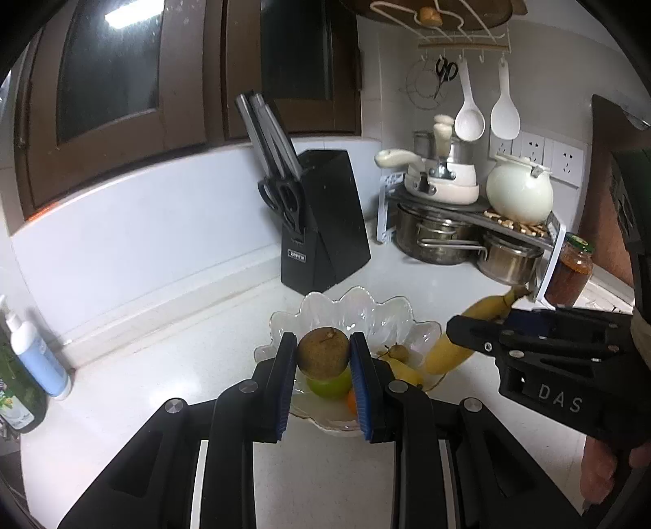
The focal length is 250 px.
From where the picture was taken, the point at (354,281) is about 46.2 centimeters away.
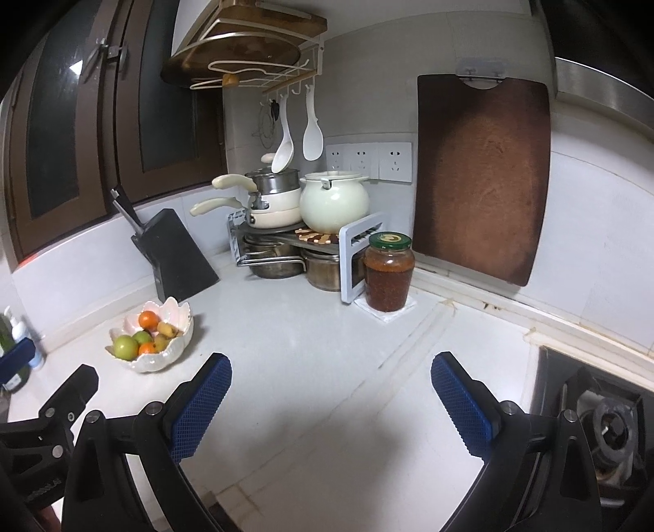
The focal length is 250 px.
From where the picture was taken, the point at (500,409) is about 6.2 centimeters away.
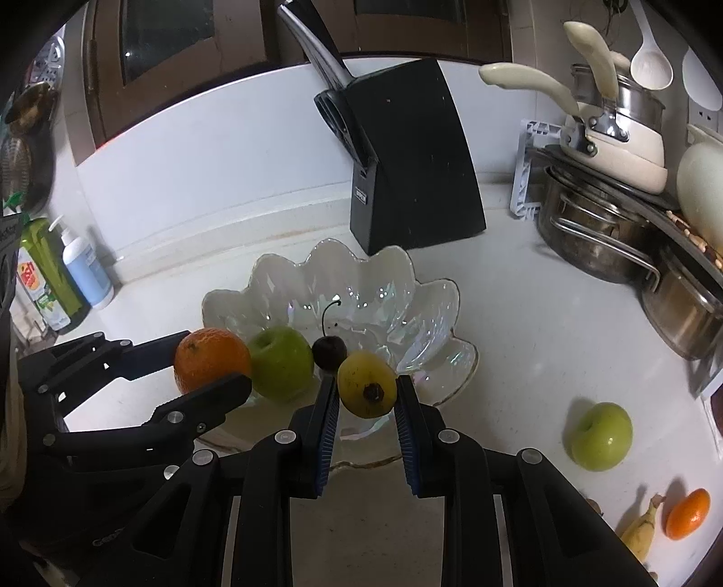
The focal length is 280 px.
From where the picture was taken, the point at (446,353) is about 16.2 centimeters away.
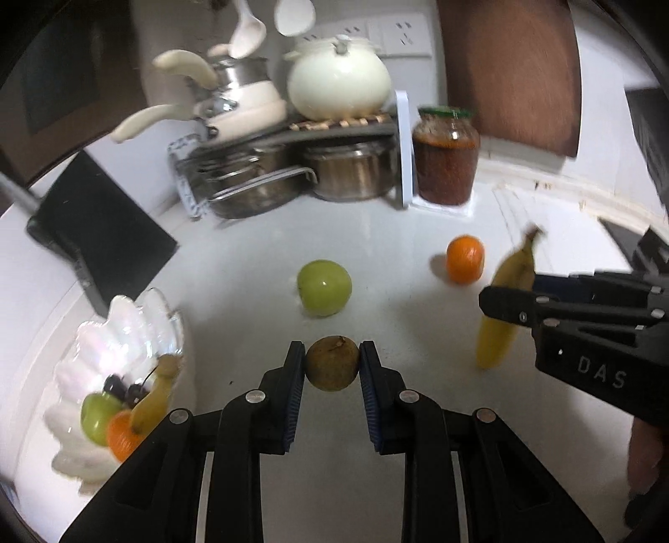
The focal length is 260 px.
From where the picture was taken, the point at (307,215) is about 38.0 centimeters away.
